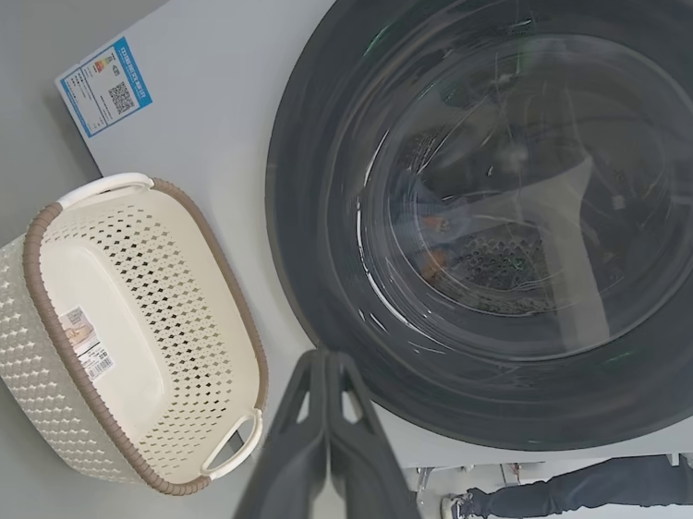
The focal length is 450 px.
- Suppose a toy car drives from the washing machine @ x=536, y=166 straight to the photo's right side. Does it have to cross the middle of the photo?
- No
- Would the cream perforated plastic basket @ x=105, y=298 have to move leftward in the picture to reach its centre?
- No
